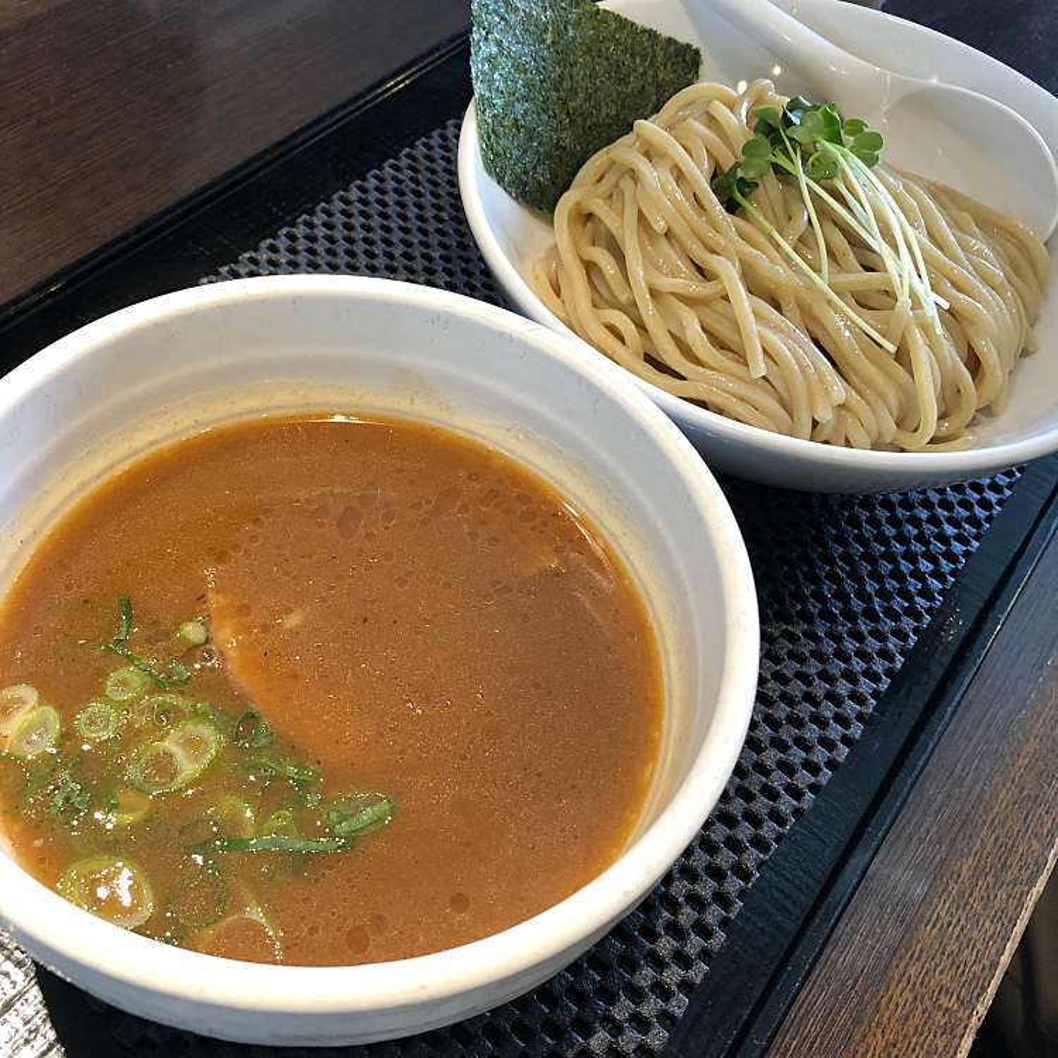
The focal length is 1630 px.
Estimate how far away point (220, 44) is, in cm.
47.4
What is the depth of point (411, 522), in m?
0.357
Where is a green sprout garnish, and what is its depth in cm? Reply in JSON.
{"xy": [845, 195], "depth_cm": 45.2}
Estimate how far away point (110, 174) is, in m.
0.429
